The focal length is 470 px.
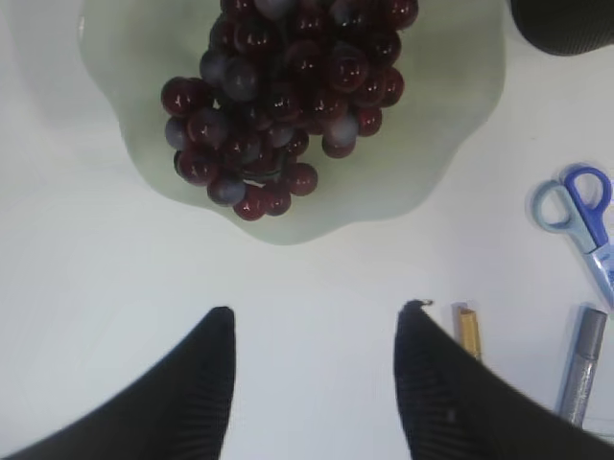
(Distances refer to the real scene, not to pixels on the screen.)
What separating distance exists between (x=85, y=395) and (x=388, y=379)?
202 mm

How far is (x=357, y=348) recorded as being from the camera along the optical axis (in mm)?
324

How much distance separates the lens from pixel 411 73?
0.933 ft

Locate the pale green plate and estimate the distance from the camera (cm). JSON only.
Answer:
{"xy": [432, 145], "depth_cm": 26.6}

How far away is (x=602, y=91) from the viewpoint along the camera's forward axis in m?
0.317

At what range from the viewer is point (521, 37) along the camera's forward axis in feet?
1.012

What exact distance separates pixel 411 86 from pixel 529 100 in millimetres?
89

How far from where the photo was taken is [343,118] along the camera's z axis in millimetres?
234

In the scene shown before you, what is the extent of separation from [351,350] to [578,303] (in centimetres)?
16.3

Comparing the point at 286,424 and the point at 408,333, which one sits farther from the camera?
the point at 286,424

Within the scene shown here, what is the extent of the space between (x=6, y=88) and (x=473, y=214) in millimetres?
304

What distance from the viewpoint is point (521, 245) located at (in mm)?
325

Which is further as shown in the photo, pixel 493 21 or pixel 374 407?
pixel 374 407

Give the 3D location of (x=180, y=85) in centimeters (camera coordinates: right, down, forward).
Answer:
(-5.7, -5.7, 21.2)

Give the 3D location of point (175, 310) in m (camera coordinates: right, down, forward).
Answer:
(-0.087, 0.063, 0.310)

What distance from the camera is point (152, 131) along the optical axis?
0.809 ft

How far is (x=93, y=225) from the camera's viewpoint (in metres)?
0.299

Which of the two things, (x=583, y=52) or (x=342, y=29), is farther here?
(x=583, y=52)
